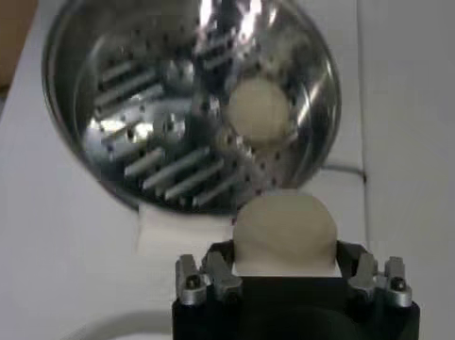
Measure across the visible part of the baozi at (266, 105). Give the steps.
Real size: about 7.4 cm
Edge pixels: (236, 129), (284, 93)
Size in pixels = sqrt((284 - 236)^2 + (129 - 93)^2) = 60 px
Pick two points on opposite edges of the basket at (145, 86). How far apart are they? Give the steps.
Real size: about 29.2 cm
Edge pixels: (51, 108), (340, 108)
Size in pixels = 340 - 51 = 289 px
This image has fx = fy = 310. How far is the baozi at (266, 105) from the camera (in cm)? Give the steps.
Depth = focal length * real size / size in pixels = 310 * 7.4 / 60 = 38.2 cm
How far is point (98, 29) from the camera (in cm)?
33.5
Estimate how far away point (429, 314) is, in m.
0.408
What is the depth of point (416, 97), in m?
0.494
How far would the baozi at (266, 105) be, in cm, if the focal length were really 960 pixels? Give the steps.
Depth = focal length * real size / size in pixels = 960 * 7.4 / 60 = 118.4 cm
